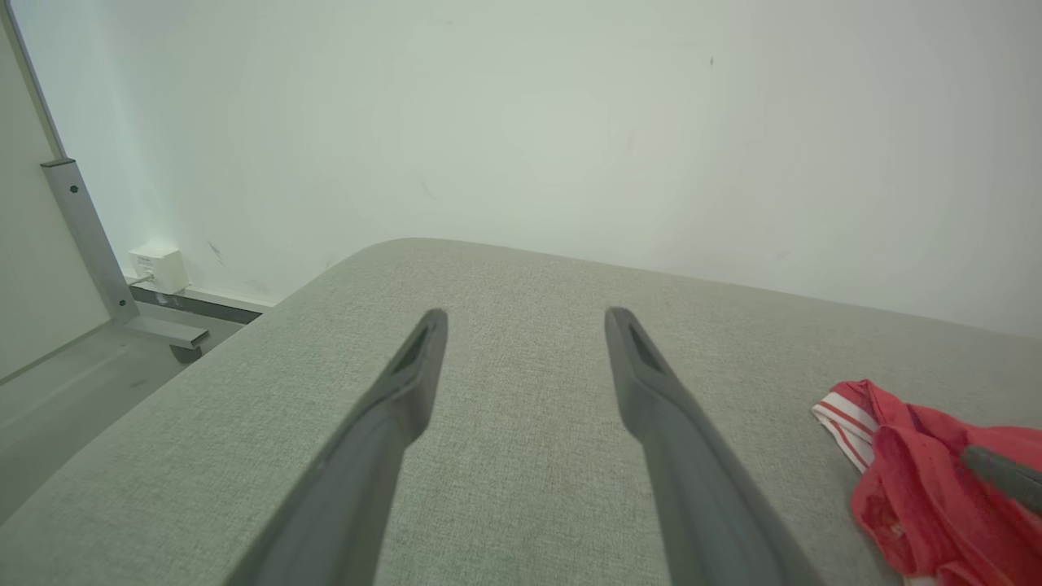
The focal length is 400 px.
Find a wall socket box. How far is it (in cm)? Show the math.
Pixel: (157, 261)
Opposite edges: (137, 275), (183, 262)
Size in the image = √((183 - 137)² + (275 - 262)²) = 48 px
Real size ≈ 9.7 cm
Depth = focal length × real size / size in the image = 400 × 9.7 / 48 = 80.8 cm
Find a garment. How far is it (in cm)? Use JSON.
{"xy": [939, 546], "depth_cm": 17.4}
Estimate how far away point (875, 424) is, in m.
0.25
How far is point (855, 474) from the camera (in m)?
0.23
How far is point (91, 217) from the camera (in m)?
0.68
